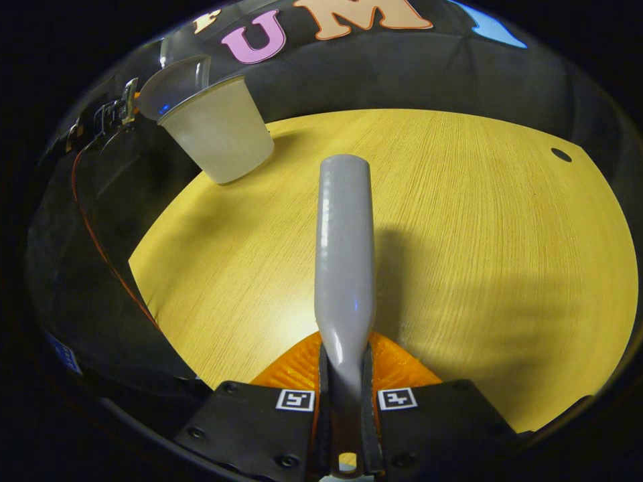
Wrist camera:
Q1. Depth of the grey plastic broom at x=345, y=248 from the viewer? Report lengths in cm. Leave out the unit.
A1. 11.3

Q2. In this picture, how far from the camera is the point at x=347, y=304? Report lengths in cm. Leave out the unit.
A2. 10.5

Q3. The point at x=333, y=381 or the point at x=244, y=395: which one is farther away from the camera?
A3. point at x=333, y=381

Q4. Estimate depth: the point at x=364, y=326. Report lengths in cm. Leave out the unit.
A4. 10.2

Q5. Tell me the distance from the camera to the point at x=339, y=307. Report lengths in cm. Leave out the unit.
A5. 10.5

